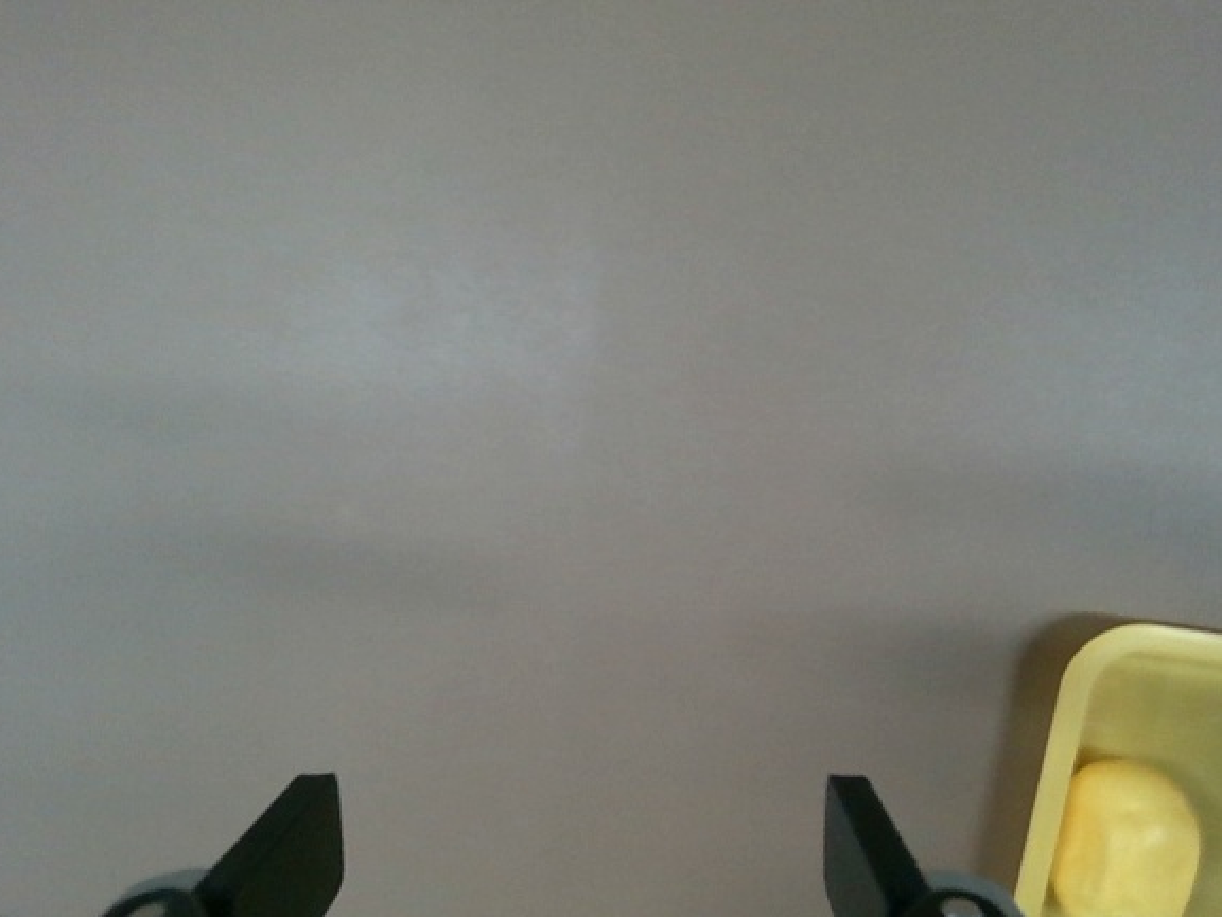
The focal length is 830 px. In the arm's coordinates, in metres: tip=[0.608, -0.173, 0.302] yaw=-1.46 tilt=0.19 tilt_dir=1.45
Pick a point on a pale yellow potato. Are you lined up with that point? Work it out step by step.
Pale yellow potato: at (1127, 854)
Going straight down, the gripper lands at: (719, 606)
Gap right in the picture ≈ 0.200 m
Gap up in the picture ≈ -0.117 m
Picture right, in the arm's axes = (cos(yaw), sin(yaw)) = (cos(-1.46), sin(-1.46)) = (0.111, -0.994)
Picture up, in the arm's axes = (-sin(yaw), cos(yaw)) = (0.994, 0.111)
Move = gap right * picture right + gap up * picture up = 0.200 * (0.111, -0.994) + (-0.117) * (0.994, 0.111) = (-0.094, -0.212) m
New position = tip + move = (0.608, -0.173) + (-0.094, -0.212) = (0.514, -0.385) m
Distance to move = sqrt((-0.094)^2 + (-0.212)^2) = 0.232 m
Lined up (within 0.02 m)? 0.232 >= 0.02, so no
